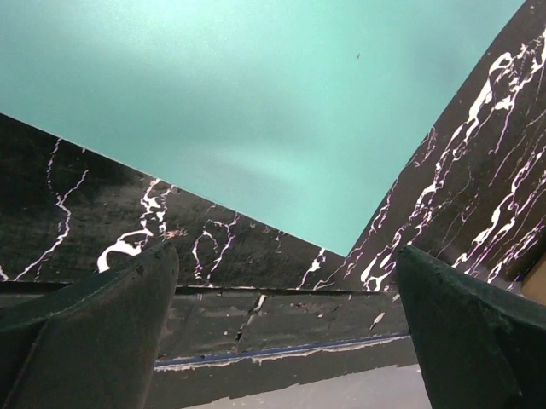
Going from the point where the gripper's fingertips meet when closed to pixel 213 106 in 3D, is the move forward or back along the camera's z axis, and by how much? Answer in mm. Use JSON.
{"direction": "forward", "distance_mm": 21}

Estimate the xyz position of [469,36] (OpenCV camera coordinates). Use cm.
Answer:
(11.9, -10.2, 21.7)

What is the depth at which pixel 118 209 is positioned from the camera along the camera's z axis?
0.18 metres

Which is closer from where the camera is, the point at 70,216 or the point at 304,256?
the point at 70,216

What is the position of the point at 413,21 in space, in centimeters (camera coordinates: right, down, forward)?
(7.5, -9.8, 19.4)

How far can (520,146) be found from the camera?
31.8cm

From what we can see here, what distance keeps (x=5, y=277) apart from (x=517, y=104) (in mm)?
351

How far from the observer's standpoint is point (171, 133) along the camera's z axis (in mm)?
169

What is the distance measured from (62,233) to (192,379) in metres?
0.16

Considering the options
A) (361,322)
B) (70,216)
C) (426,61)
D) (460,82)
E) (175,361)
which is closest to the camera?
(70,216)

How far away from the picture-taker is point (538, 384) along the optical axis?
0.06 meters

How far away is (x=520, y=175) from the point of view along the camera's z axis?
0.35 m

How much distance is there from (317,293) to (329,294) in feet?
0.05

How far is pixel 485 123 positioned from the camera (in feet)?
0.90

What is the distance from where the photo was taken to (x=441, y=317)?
10.4 centimetres

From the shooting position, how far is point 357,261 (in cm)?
29.6

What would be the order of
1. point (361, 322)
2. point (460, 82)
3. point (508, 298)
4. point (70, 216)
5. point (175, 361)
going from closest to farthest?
point (508, 298) < point (70, 216) < point (460, 82) < point (175, 361) < point (361, 322)

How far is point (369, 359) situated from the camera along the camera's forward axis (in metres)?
0.42

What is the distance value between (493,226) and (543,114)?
0.415 feet

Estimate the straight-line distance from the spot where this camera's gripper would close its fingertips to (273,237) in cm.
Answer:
8.7

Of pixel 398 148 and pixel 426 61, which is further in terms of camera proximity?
pixel 398 148

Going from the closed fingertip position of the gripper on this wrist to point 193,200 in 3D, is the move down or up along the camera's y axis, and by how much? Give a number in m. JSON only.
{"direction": "up", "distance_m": 0.021}

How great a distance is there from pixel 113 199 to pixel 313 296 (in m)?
0.18

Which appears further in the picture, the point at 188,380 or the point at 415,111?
the point at 188,380

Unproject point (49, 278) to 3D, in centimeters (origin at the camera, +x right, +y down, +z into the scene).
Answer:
(-10.7, 3.6, 18.1)

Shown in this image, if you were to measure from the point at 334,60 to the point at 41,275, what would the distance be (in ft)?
0.58

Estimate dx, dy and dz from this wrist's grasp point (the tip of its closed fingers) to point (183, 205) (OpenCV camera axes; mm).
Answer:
(-51, -18, 44)
